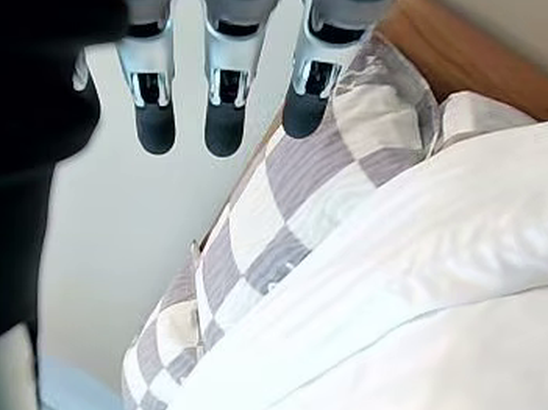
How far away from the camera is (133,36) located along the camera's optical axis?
0.134 meters

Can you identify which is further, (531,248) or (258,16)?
(531,248)

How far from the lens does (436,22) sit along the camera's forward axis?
64.8cm

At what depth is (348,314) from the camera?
12.84 inches

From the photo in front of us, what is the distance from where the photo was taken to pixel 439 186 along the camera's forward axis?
0.354 m

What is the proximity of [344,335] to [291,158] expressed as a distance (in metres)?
0.314

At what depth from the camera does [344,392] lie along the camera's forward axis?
29.0 cm

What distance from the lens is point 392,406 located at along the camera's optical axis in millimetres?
239

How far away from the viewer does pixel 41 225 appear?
0.060 meters

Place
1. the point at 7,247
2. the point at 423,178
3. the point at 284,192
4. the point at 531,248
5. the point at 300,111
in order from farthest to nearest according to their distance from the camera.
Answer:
the point at 284,192
the point at 423,178
the point at 531,248
the point at 300,111
the point at 7,247

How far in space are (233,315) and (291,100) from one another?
0.558 meters

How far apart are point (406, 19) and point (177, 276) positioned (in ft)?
2.022

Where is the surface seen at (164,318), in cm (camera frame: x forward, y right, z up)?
(91.7, -22.0, -23.0)

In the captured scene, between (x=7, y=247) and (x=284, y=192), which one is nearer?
(x=7, y=247)

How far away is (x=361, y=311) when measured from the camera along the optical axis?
0.314m

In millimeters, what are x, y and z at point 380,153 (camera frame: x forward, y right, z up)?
(508, 104, 50)

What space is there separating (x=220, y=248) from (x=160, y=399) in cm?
39.7

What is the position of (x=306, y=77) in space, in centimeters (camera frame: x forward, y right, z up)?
(15.8, 0.9, 4.0)

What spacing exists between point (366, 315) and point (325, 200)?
23.0 cm

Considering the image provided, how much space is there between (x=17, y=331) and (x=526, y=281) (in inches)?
9.39

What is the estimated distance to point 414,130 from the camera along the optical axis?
0.538m

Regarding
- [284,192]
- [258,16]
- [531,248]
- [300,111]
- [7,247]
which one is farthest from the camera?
[284,192]

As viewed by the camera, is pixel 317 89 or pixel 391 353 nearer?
pixel 317 89
